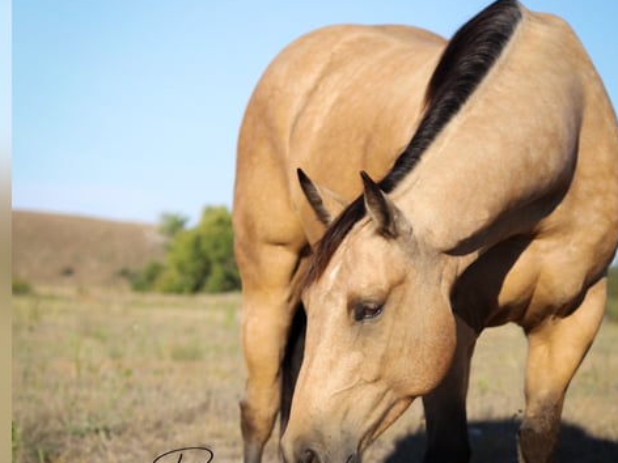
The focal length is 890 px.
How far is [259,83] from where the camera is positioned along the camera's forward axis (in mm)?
5215

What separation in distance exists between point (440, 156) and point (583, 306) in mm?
1238

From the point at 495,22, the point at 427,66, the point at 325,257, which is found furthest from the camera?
the point at 427,66

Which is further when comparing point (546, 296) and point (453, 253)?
point (546, 296)

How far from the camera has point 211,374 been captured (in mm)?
8856

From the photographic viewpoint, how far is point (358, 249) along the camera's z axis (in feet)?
9.22

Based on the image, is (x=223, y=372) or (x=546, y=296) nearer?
(x=546, y=296)

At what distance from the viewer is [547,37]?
356 cm

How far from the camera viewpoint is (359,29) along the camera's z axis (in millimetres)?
5199

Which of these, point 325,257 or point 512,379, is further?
point 512,379

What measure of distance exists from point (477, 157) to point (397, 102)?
1.09 m

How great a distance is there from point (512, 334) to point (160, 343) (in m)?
4.78

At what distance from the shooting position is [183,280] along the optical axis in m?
22.7

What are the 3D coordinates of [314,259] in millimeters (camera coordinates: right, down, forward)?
(19, 91, 2848)

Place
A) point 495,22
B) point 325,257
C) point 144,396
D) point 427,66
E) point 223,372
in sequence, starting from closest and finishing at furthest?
point 325,257 → point 495,22 → point 427,66 → point 144,396 → point 223,372

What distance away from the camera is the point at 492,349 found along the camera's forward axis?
34.9ft

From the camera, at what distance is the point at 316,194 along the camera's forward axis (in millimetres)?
3062

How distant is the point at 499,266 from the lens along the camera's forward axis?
11.7 ft

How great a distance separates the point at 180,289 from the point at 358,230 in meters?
20.2

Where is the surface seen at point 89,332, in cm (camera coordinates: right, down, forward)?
(-292, 136, 1186)

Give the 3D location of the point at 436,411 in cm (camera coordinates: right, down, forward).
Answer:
(55, 77, 375)

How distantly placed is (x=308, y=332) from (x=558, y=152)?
3.94 ft

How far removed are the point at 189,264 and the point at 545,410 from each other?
64.1ft
